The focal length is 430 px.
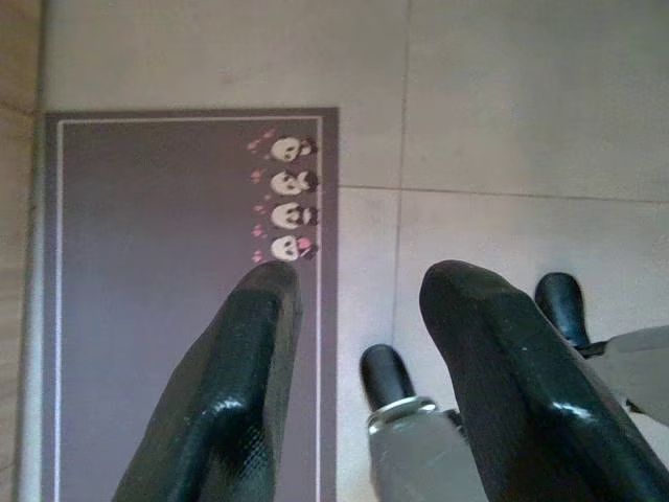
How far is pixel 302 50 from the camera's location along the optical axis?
654 mm

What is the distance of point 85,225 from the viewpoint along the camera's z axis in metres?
0.66

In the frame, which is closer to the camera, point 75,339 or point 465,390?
point 465,390

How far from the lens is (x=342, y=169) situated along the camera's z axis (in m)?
0.65

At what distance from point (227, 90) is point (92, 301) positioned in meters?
0.39

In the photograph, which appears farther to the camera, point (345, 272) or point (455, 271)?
point (345, 272)

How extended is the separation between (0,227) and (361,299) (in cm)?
53.4

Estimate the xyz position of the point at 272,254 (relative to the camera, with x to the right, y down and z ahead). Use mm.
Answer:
(-99, 5, 645)

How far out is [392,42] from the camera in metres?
0.65

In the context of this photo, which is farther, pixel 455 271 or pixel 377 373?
pixel 377 373

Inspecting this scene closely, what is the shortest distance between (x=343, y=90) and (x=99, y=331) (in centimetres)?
52.8

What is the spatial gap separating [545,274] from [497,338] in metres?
0.65

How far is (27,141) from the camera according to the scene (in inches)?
25.79

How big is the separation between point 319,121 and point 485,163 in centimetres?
26.0

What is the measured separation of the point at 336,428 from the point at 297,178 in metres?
0.38

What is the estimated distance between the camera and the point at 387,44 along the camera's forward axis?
0.65 m

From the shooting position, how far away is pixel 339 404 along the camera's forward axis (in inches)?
25.37

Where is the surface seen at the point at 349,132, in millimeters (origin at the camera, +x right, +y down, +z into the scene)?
(18, -182, 649)

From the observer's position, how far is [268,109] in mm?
651

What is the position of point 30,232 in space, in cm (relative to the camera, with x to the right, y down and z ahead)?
(-47.9, -3.0, 66.1)

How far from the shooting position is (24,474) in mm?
659
